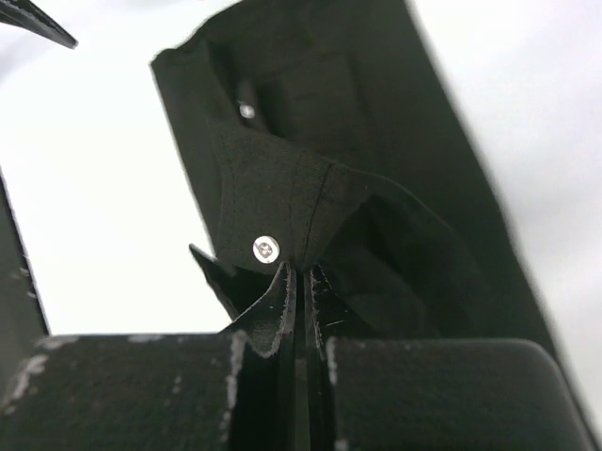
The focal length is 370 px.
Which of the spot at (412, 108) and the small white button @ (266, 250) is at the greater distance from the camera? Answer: the spot at (412, 108)
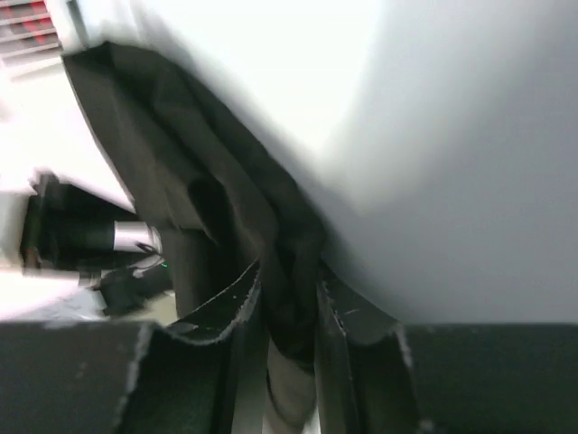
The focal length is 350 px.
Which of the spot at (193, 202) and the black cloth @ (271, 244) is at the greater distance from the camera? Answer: the spot at (193, 202)
